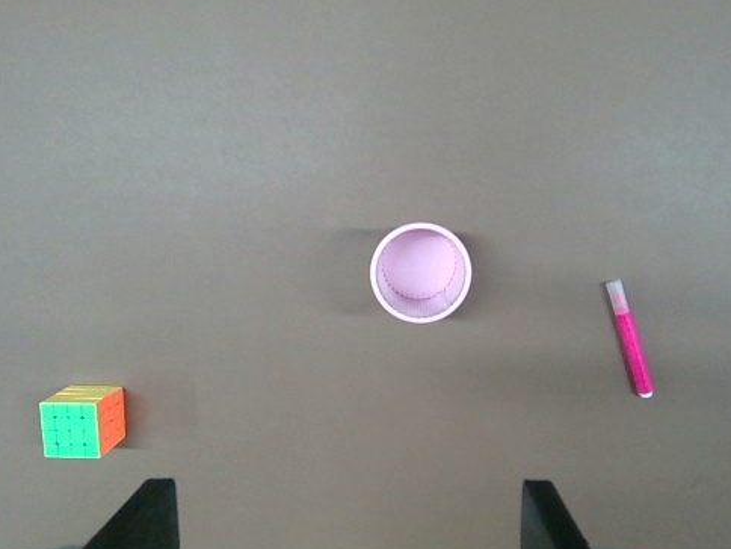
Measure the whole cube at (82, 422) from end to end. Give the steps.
Real size ≈ 7.7 cm
Endpoints: (82, 386), (82, 457)
Size in pixels = 457 - 386 = 71 px
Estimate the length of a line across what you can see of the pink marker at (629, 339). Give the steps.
Real size ≈ 12.9 cm
Endpoints: (613, 282), (646, 397)
Size in pixels = √((646 - 613)² + (397 - 282)²) = 120 px
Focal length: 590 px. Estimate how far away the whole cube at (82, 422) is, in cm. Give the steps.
Distance from the camera = focal length · real size / size in pixels = 590 · 7.7 / 71 = 64.0 cm
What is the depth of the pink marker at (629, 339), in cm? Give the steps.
Distance from the camera = focal length · real size / size in pixels = 590 · 12.9 / 120 = 63.4 cm
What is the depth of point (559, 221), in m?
0.607
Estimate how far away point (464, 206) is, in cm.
60.7
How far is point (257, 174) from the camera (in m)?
0.609
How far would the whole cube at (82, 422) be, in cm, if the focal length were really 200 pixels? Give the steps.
Distance from the camera = focal length · real size / size in pixels = 200 · 7.7 / 71 = 21.7 cm
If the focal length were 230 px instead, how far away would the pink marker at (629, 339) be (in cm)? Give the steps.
Distance from the camera = focal length · real size / size in pixels = 230 · 12.9 / 120 = 24.7 cm
